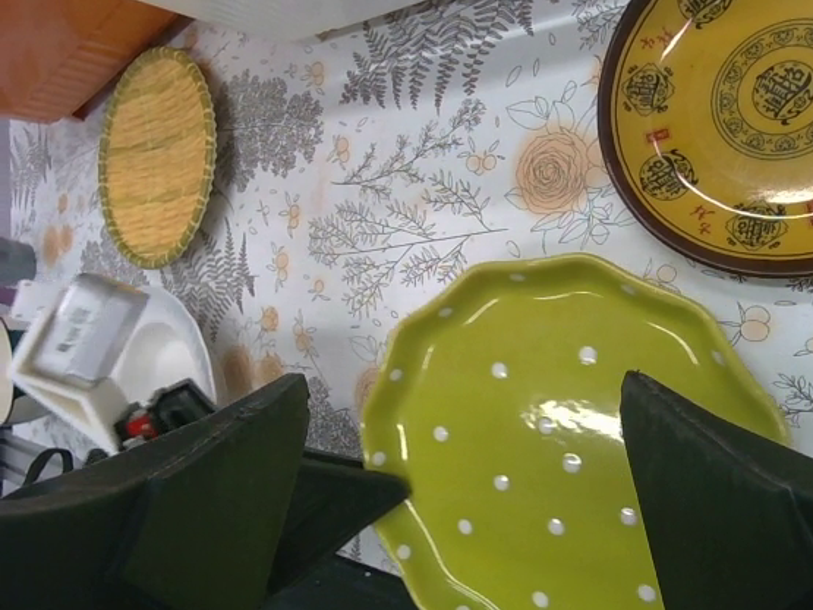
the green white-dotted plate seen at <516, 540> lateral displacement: Right by 24 mm
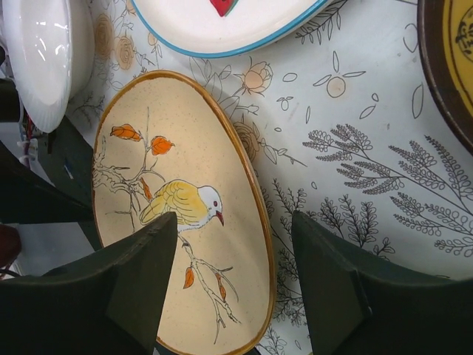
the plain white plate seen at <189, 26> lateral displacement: Left by 28 mm
